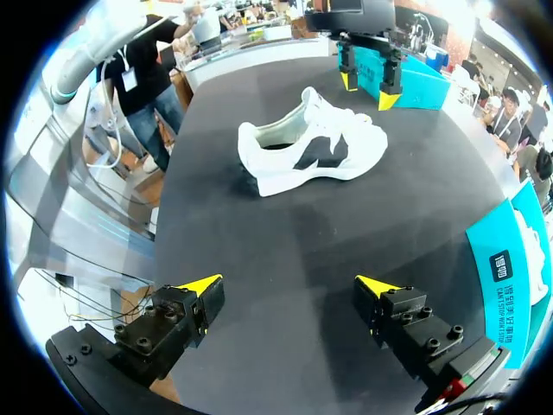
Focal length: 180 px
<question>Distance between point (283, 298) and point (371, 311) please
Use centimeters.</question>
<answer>19.1</answer>
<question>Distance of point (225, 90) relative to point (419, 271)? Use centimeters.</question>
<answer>82.9</answer>
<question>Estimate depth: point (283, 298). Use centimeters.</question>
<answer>24.9</answer>
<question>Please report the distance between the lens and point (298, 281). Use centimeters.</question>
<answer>25.8</answer>
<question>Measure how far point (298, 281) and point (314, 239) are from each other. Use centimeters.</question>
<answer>7.1</answer>
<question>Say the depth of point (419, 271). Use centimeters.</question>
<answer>23.6</answer>
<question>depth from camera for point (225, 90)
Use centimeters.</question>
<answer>57.5</answer>
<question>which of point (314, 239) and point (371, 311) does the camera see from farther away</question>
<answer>point (314, 239)</answer>
